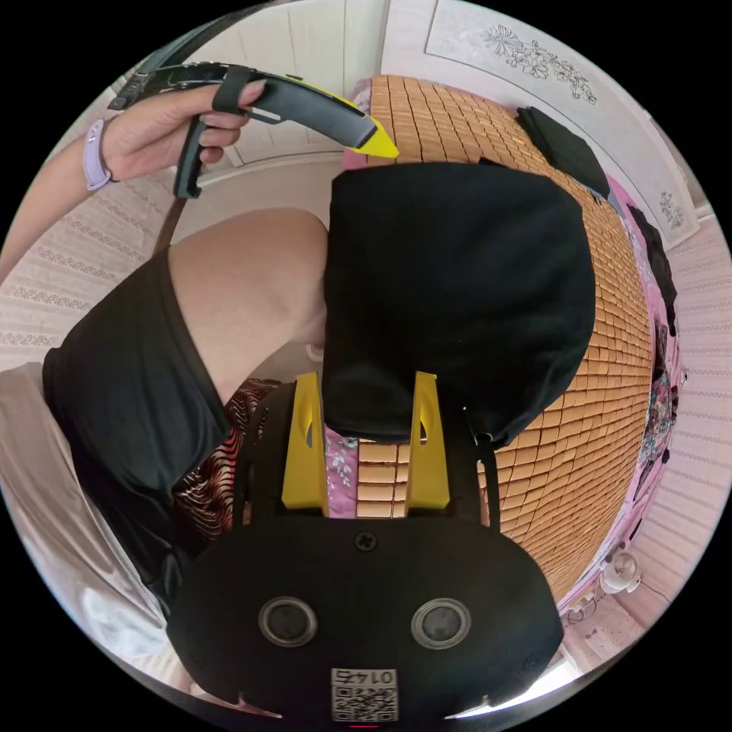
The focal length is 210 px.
**How far is the spot at column 525, row 446 from where the picture was taken? Report lengths in centimetres.**
Approximately 22.1 cm

**Report the point-to-point distance between the spot at column 525, row 446 and the spot at column 518, row 451. Report lengths in centimetres.**
Approximately 1.3 cm

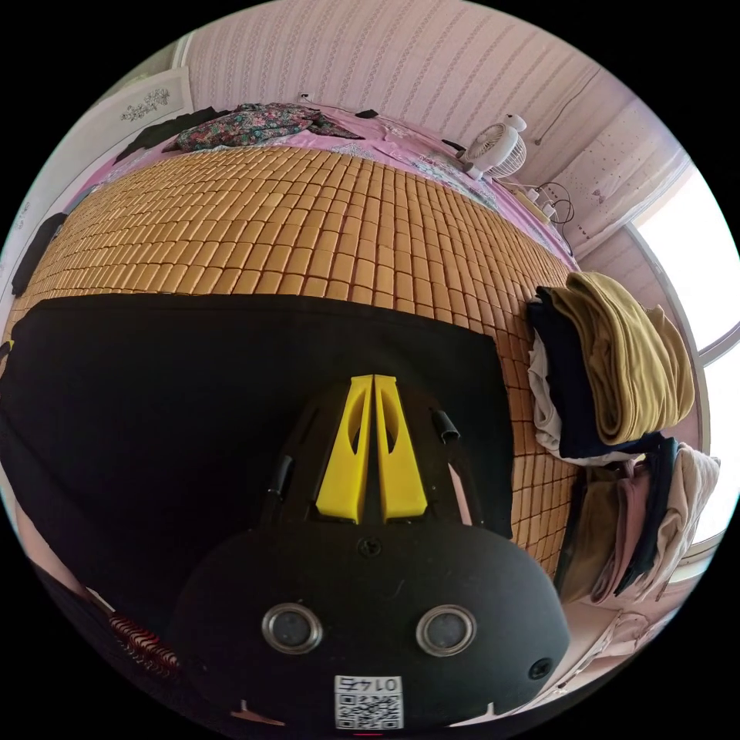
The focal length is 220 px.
**How far is the spot at column 254, row 459 from where the picture was taken? Report lengths in centimetres.**
Approximately 13.1 cm

**Report the point-to-point distance between the spot at column 254, row 459 and the spot at column 498, row 269. Report lengths in centimetres.**
Approximately 40.8 cm

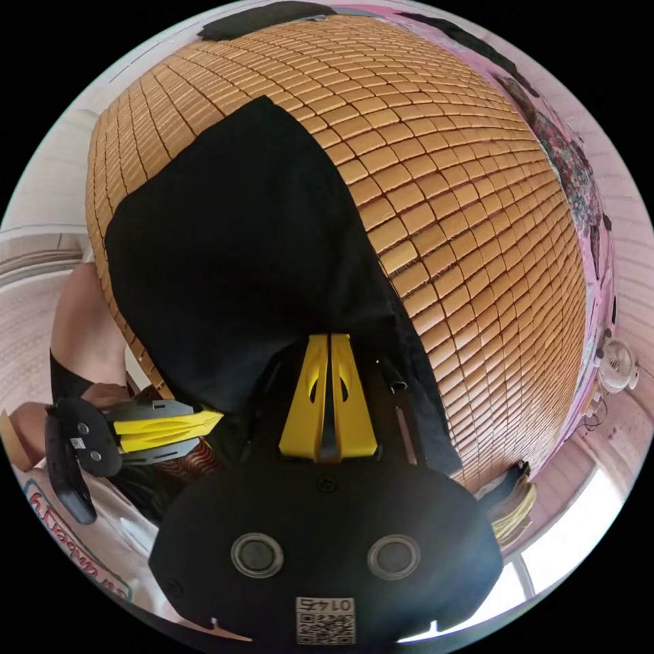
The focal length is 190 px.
**How far is the spot at column 347, row 171 from where the picture was taken? Report lengths in centimetres.**
Approximately 13.7 cm

**Report the point-to-point distance between the spot at column 345, row 243 and the spot at column 337, row 246. Report lengths in centimetres.**
Approximately 0.7 cm

